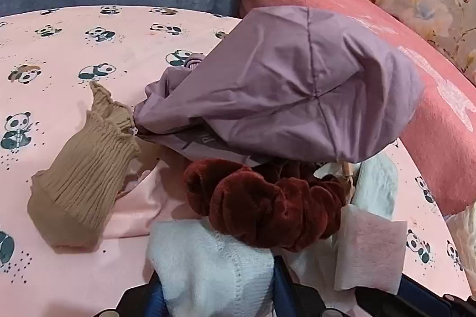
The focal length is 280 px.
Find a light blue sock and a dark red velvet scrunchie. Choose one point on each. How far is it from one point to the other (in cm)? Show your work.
Light blue sock: at (211, 282), depth ≈ 9.5 cm
Dark red velvet scrunchie: at (261, 208), depth ≈ 10.3 cm
Gap in the image plane ≈ 3.2 cm
Depth gap = 10.3 − 9.5 = 0.8 cm
Straight-line distance = √(gap in the image plane² + depth gap²) = √(3.2² + 0.8²) = 3.3 cm
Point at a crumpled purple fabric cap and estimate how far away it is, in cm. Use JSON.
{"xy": [285, 94], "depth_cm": 9.8}
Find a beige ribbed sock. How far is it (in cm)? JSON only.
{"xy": [83, 185], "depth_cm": 12.3}
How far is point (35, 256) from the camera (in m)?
0.120
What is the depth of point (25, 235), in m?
0.123
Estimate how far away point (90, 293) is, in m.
0.120
